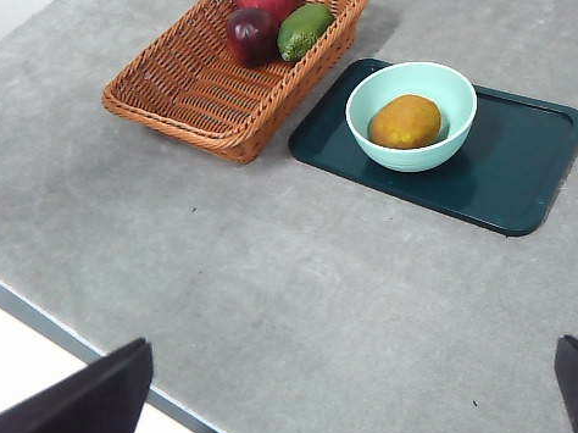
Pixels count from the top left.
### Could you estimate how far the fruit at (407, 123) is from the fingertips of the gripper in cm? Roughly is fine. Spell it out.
forty-one centimetres

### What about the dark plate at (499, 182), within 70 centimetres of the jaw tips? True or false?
true

